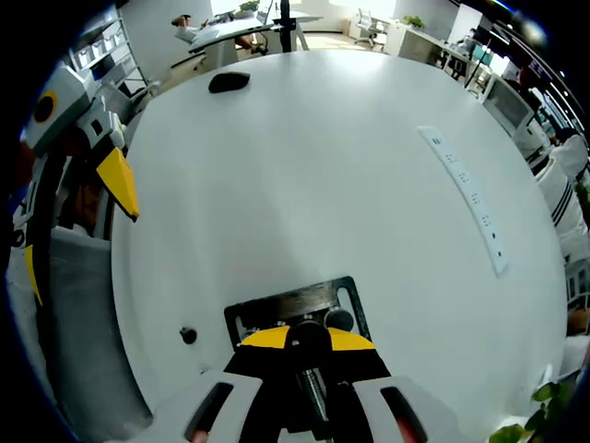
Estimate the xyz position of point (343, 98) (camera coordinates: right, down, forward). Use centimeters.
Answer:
(7.6, -26.5, 30.2)

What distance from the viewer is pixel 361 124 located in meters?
0.276

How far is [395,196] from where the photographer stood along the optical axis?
0.763ft

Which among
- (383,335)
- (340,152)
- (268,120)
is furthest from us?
(268,120)

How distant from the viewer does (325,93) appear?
12.05 inches

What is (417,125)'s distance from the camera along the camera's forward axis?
0.286 metres

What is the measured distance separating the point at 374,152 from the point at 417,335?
0.822 ft

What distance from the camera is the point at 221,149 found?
25.6cm

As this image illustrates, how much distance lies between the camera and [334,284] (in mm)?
194

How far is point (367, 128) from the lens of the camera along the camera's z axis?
27.3 cm

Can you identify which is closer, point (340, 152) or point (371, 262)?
point (371, 262)

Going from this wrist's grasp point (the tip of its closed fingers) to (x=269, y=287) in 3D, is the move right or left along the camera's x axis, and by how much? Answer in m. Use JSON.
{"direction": "left", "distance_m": 0.039}

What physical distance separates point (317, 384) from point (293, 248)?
0.138 meters

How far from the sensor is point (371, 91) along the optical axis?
1.042 ft

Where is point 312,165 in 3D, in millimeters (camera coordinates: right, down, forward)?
(12, -93, 245)

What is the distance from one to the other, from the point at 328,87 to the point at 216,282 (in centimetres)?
40.6

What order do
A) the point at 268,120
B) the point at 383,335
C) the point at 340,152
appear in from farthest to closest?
1. the point at 268,120
2. the point at 340,152
3. the point at 383,335

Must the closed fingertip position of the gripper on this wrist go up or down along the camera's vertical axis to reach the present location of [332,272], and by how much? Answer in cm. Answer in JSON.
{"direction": "up", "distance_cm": 2.4}

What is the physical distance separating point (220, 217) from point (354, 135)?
227 mm

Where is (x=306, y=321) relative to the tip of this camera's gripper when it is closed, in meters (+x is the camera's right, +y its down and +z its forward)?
(-0.002, 0.000, 0.007)

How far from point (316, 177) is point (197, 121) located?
0.864 feet

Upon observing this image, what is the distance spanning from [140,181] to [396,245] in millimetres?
407

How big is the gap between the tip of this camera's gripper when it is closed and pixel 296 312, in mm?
22

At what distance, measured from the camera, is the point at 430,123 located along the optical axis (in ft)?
0.967

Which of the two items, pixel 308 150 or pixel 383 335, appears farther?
pixel 308 150

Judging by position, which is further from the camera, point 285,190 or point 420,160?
point 420,160

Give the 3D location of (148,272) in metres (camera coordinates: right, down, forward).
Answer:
(-0.203, 0.047, 0.196)
